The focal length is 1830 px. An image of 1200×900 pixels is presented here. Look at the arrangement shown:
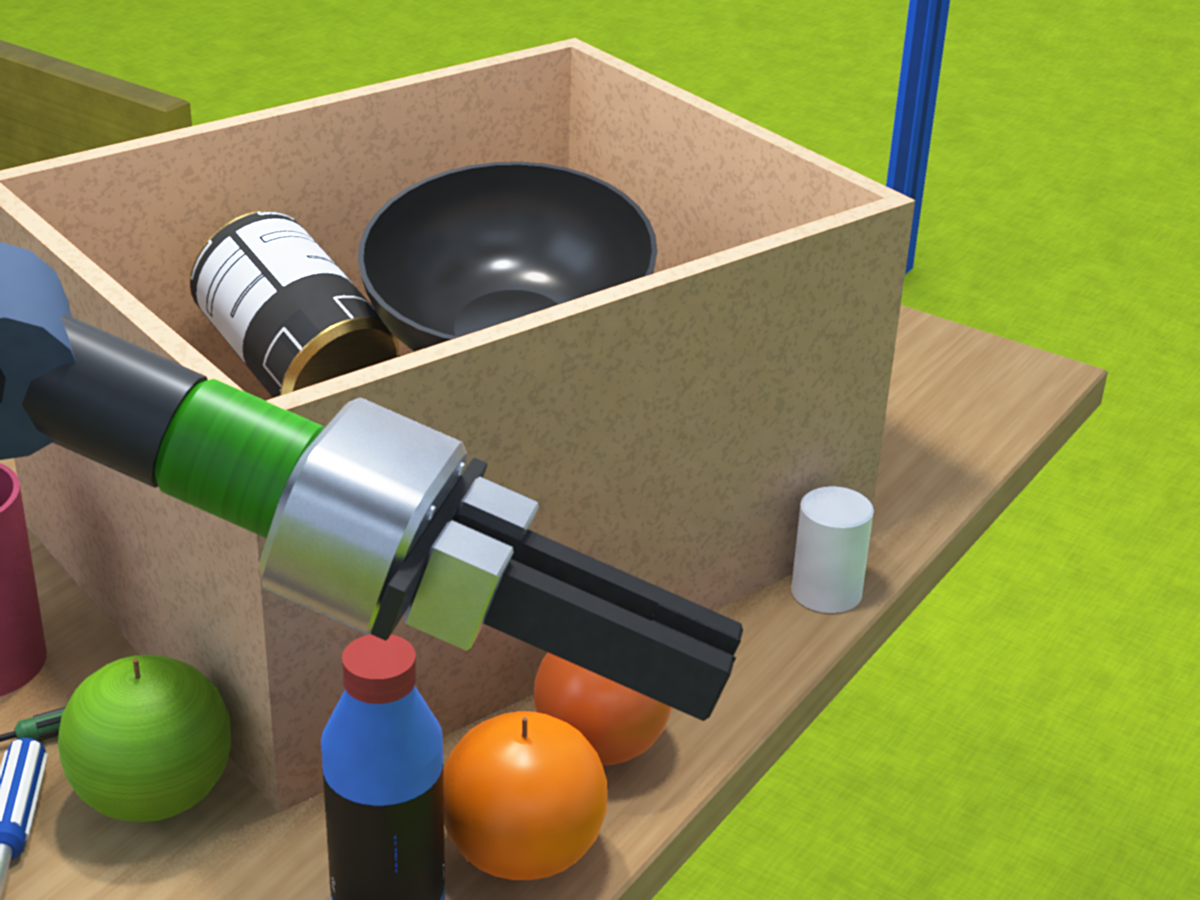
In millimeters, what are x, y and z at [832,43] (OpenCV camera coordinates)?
(514, -898, 4036)

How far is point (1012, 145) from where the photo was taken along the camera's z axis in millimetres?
3573

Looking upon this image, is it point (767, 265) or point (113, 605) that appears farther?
point (113, 605)

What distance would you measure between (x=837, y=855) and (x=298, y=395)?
127.4 centimetres

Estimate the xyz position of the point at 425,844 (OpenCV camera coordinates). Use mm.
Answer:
(-75, 170, 785)

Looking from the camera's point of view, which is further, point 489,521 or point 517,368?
point 517,368

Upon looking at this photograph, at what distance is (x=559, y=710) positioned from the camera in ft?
2.890

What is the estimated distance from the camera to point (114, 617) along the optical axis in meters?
0.992

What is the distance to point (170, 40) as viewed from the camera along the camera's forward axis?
3.910 m

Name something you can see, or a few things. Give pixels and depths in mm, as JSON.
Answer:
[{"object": "bowl", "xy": [498, 248], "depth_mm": 1058}, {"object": "cylinder", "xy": [831, 549], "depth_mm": 1004}]

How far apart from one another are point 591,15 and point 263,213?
10.626 ft

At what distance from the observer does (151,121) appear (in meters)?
2.144

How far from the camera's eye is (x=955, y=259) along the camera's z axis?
3.132 m

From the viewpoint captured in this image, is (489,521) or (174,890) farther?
(174,890)

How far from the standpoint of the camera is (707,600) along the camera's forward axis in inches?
40.11

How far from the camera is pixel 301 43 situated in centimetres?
392.2

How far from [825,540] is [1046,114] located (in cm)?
292.2

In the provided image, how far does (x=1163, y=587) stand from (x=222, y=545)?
1760 millimetres
